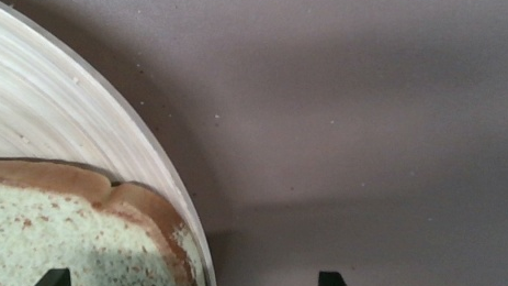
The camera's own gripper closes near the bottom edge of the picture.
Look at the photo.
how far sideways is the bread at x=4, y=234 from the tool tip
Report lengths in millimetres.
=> left: 76 millimetres
